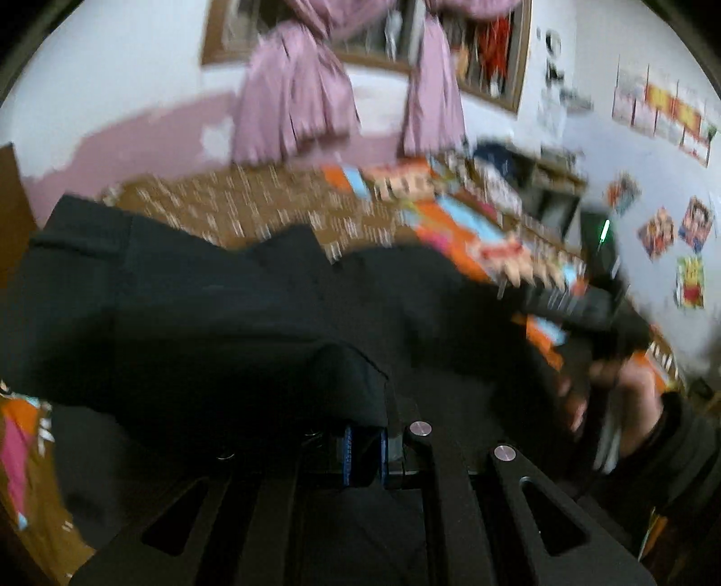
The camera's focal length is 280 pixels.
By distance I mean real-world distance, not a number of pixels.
**Question:** What's the straight distance from the spot at pixel (464, 98) over to the spot at pixel (436, 119)? Reply in plain English.
**Answer:** Measured point to point, the spot at pixel (464, 98) and the spot at pixel (436, 119) are 0.293 metres apart.

**Question:** Work out whether the spot at pixel (359, 230) or the spot at pixel (464, 98) is the more distant one. Reply in plain English.
**Answer:** Between the spot at pixel (359, 230) and the spot at pixel (464, 98), the object deeper in the scene is the spot at pixel (464, 98).

**Question:** Which has the larger distance to the camera, the spot at pixel (400, 172) or the spot at pixel (508, 116)? Reply in plain English.
**Answer:** When the spot at pixel (400, 172) and the spot at pixel (508, 116) are compared by camera distance, the farther is the spot at pixel (508, 116).

**Question:** Please determine whether the spot at pixel (436, 119) is closer to the camera than the spot at pixel (545, 213).
**Answer:** Yep

**Question:** In this image, is the spot at pixel (195, 229) over 1.2 metres away from the camera?
**Answer:** Nope

